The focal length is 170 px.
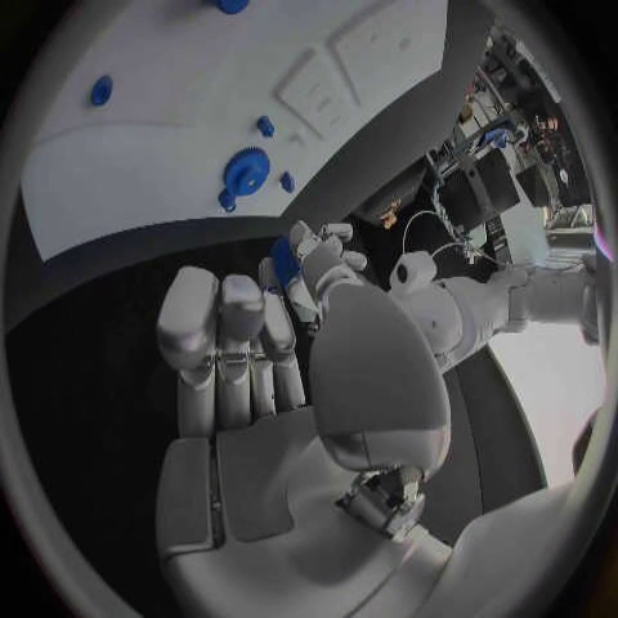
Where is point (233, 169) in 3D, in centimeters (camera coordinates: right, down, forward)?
(-8.0, -12.7, 16.3)

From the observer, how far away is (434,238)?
1908 mm

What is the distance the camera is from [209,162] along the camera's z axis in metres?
0.14

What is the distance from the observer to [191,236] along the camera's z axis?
23.2cm

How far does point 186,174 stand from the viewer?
0.14 metres

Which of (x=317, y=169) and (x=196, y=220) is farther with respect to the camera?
(x=317, y=169)

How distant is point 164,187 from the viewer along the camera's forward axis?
0.13 metres

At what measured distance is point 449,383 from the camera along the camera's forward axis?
1594mm

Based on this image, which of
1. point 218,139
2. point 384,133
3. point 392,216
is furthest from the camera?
point 392,216

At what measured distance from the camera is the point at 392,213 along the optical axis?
67.93 inches

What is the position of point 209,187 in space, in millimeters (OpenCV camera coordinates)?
(-117, -120, 174)

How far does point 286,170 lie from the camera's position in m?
0.24

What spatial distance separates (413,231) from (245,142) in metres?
2.62

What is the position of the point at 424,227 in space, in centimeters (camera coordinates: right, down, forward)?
(166.9, -91.1, 197.9)

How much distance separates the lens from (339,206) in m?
0.52

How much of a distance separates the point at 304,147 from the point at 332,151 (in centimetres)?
6.8

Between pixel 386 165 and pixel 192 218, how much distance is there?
49.7 centimetres

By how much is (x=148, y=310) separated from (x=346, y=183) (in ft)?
2.14

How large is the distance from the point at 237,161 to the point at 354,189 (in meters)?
0.41

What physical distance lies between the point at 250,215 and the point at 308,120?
0.17 metres

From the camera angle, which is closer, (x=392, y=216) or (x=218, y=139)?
(x=218, y=139)

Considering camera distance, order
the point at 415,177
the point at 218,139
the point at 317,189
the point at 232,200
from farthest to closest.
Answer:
the point at 415,177
the point at 317,189
the point at 232,200
the point at 218,139

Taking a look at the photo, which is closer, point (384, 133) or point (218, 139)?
point (218, 139)
